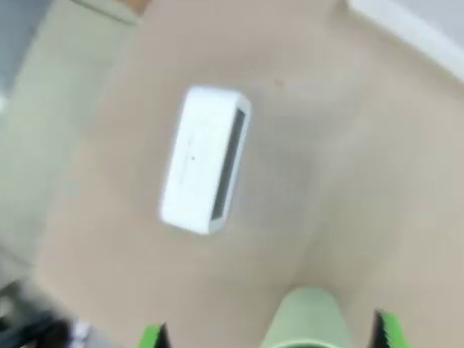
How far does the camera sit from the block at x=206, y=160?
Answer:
~32.4 cm.
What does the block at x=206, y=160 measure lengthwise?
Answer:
~13.2 cm.
